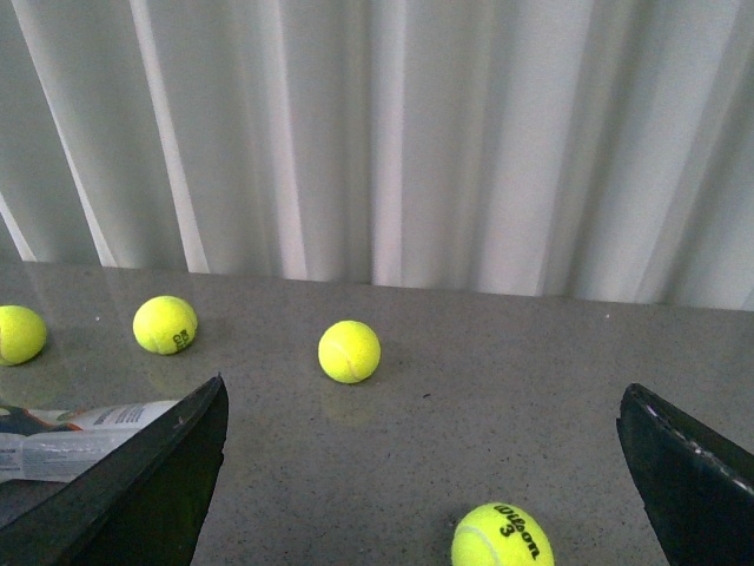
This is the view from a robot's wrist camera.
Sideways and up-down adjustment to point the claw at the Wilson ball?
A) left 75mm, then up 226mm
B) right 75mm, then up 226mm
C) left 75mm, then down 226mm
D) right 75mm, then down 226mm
D)
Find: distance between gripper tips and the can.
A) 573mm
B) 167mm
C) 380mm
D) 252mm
C)
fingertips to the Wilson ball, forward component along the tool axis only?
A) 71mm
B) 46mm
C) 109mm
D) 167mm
C)
